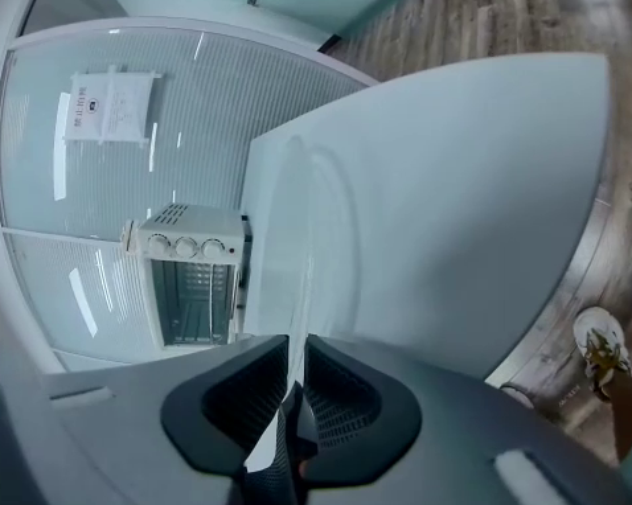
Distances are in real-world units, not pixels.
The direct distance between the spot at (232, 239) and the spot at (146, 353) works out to 1.49 m.
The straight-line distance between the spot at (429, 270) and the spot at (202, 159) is 0.99 m.
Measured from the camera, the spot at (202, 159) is 0.77 m away.
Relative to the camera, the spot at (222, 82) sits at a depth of 0.64 m.
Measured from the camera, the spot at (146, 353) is 1.10 m away.
